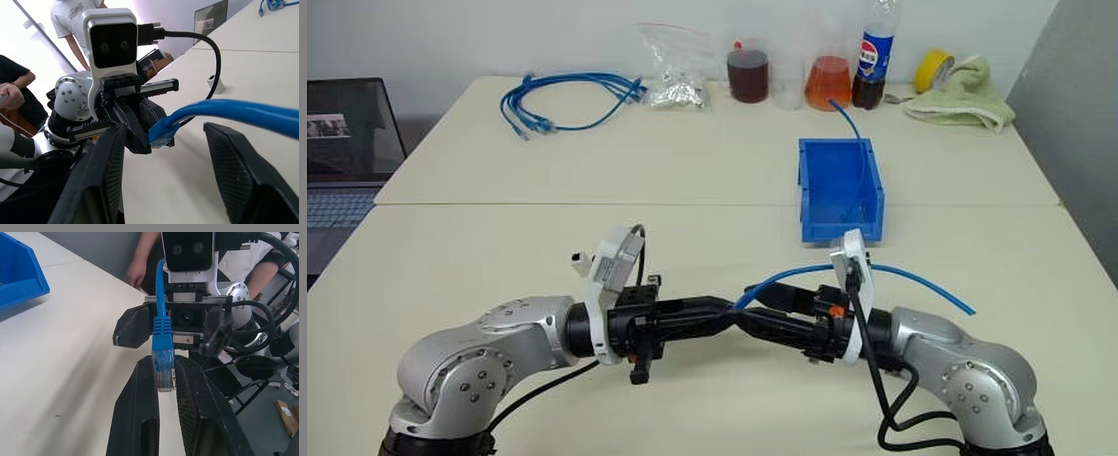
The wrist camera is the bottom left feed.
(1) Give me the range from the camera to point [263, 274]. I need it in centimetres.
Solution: approximately 81.2 centimetres
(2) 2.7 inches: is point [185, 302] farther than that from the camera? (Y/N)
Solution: Y
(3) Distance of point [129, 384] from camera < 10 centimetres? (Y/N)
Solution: Y
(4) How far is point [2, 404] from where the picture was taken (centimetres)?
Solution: approximately 16.8 centimetres
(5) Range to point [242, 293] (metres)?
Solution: approximately 0.256 metres
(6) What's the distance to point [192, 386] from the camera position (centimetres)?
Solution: approximately 6.9 centimetres
